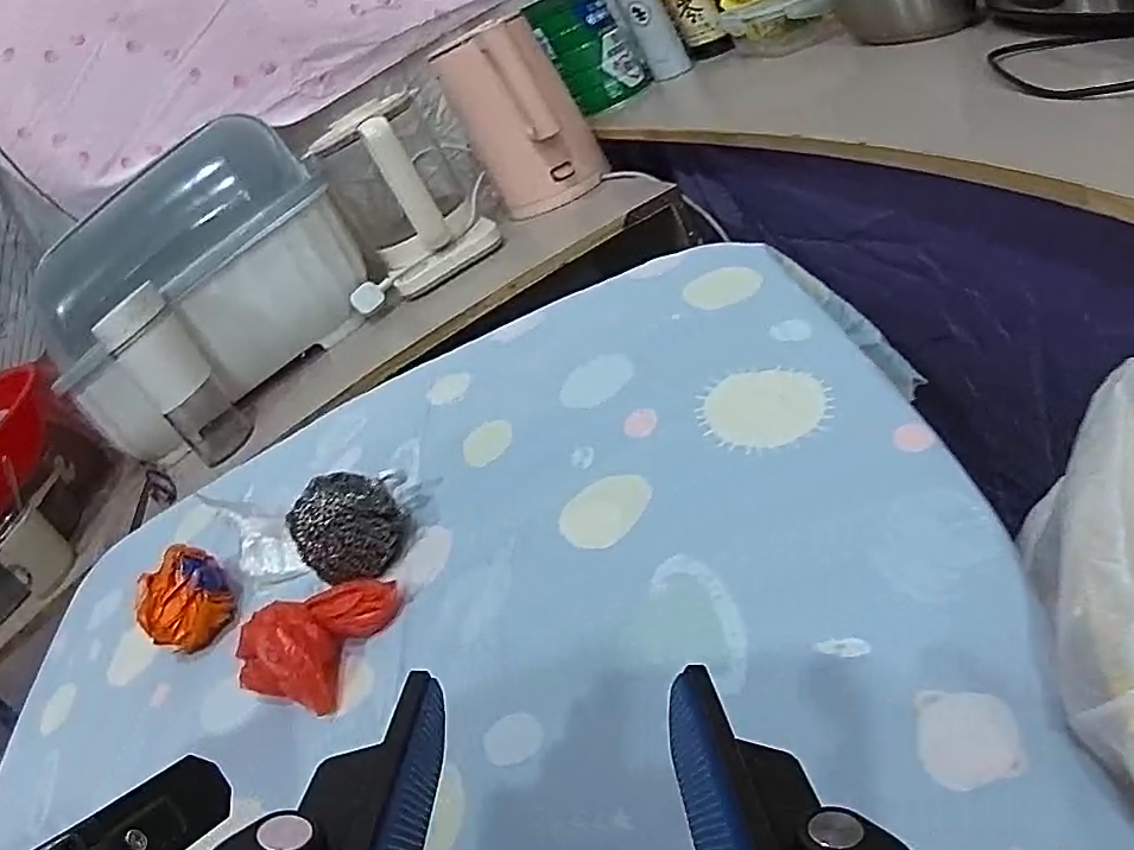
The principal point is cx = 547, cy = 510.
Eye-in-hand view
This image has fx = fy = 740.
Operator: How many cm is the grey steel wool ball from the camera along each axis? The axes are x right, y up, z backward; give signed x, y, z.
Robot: (-10.4, -0.7, -36.3)
